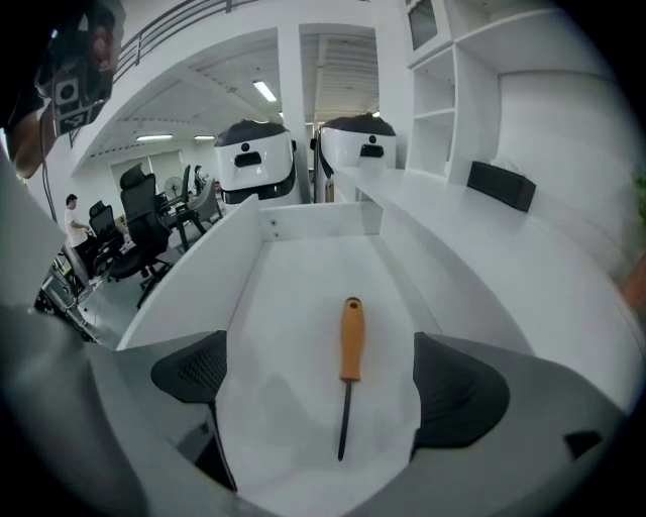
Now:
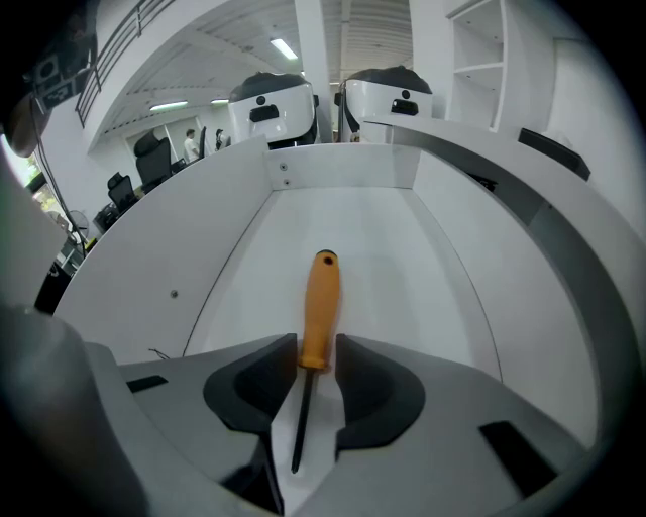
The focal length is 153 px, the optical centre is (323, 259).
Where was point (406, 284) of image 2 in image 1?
[376, 315]
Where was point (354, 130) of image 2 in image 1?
[328, 175]
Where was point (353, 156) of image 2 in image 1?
[330, 212]
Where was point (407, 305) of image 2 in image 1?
[378, 329]
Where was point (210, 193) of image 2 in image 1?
[222, 254]
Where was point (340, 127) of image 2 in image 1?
[315, 169]
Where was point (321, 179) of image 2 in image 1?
[305, 232]
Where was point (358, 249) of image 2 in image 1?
[340, 292]
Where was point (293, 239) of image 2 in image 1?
[289, 288]
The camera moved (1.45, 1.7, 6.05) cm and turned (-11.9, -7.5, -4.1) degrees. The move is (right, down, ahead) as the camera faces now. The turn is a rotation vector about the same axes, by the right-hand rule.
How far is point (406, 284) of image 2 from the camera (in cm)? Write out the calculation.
In image 1: (376, 315)
Lens distortion: too large to triangulate
Depth by eye ~ 13.5 cm
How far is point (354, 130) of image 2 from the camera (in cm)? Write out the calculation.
In image 1: (328, 175)
Lens distortion: too large to triangulate
Depth by eye ~ 74.8 cm
